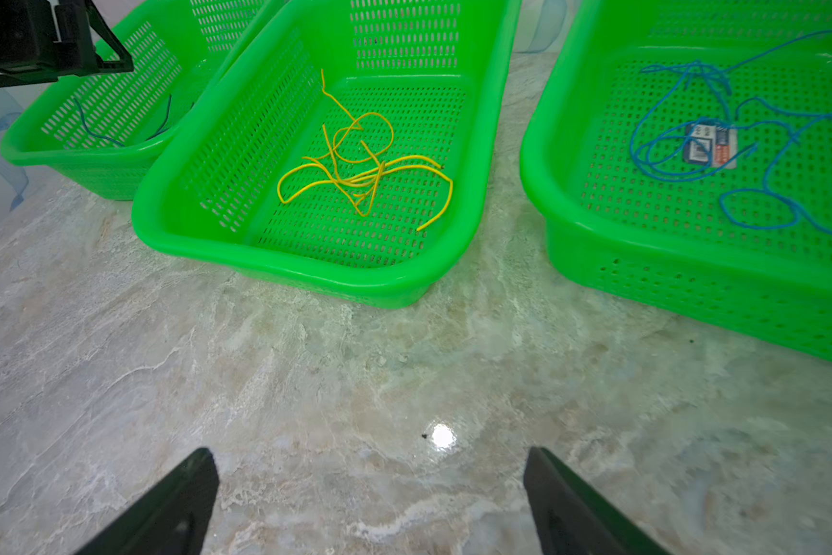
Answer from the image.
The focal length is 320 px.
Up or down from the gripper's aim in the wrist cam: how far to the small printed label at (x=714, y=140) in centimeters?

Up by 6.2cm

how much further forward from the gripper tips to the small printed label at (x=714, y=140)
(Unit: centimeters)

Approximately 25.7cm

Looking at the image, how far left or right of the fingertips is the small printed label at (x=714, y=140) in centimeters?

Right by 30.8cm

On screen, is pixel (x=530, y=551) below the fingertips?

Yes

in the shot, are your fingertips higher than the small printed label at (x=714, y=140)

No

